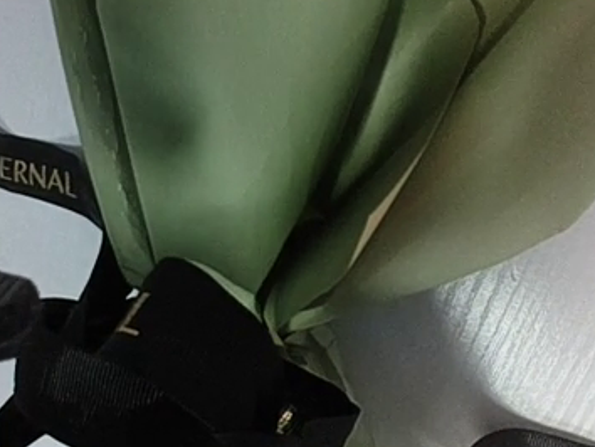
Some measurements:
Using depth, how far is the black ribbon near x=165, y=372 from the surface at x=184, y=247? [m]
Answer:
0.026 m.
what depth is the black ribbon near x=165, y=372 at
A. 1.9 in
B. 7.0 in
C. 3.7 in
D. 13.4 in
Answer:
C. 3.7 in
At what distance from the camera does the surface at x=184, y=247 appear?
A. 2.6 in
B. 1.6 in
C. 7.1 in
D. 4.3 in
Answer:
D. 4.3 in
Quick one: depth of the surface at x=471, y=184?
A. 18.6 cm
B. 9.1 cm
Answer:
B. 9.1 cm
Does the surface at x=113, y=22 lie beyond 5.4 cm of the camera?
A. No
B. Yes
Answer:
B. Yes
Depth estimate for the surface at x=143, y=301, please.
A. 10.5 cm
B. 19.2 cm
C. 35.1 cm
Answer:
A. 10.5 cm
